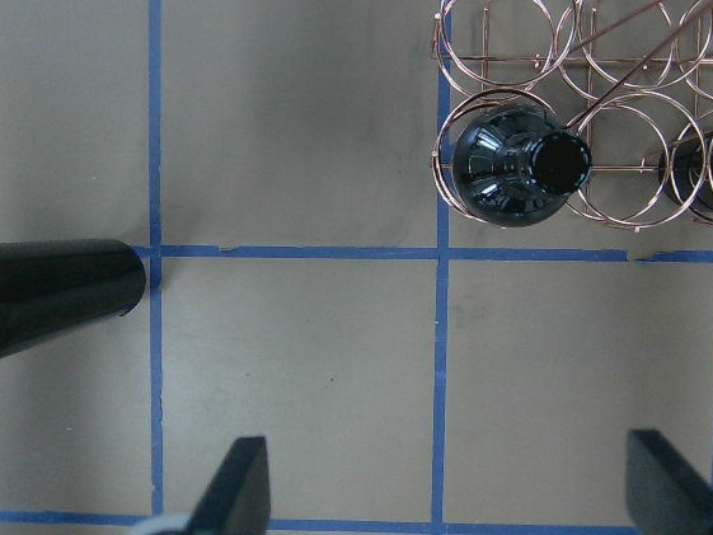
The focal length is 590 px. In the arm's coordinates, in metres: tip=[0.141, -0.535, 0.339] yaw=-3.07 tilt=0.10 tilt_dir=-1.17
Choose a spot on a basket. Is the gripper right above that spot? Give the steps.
Basket: at (487, 60)
Where the gripper would land: (429, 300)
Error right in the image ≈ 0.051 m
Error up in the image ≈ 0.199 m
Image right, in the arm's axes = (cos(yaw), sin(yaw)) = (cos(-3.07), sin(-3.07)) = (-0.997, -0.072)
Image up, in the arm's axes = (-sin(yaw), cos(yaw)) = (0.072, -0.997)
Move = error right · image right + error up · image up = 0.051 · (-0.997, -0.072) + 0.199 · (0.072, -0.997) = (-0.037, -0.202) m
Goal = tip + move = (0.141, -0.535) + (-0.037, -0.202) = (0.104, -0.737) m
Length of the move = √((-0.037)² + (-0.202)²) = 0.205 m
Lined up (within 0.02 m)? 0.205 ≥ 0.02, so no
